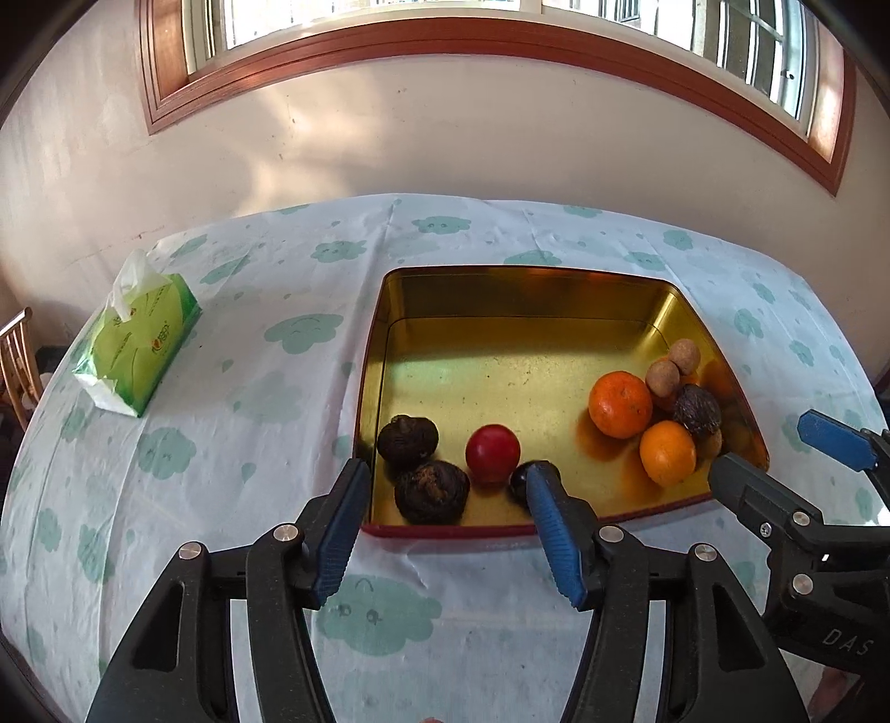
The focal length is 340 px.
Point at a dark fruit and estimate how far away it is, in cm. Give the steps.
Pixel: (408, 440)
Endpoints: (382, 457), (433, 423)
Apparent size = √((433 − 382)² + (457 − 423)²) = 61 px
Real size ≈ 3.3 cm
Depth = focal length × real size ÷ apparent size = 340 × 3.3 ÷ 61 = 18.4 cm
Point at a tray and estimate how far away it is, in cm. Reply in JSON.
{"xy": [529, 295], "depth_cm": 25.3}
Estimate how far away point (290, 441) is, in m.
0.201
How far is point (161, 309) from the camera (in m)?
0.225
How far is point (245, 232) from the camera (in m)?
0.393
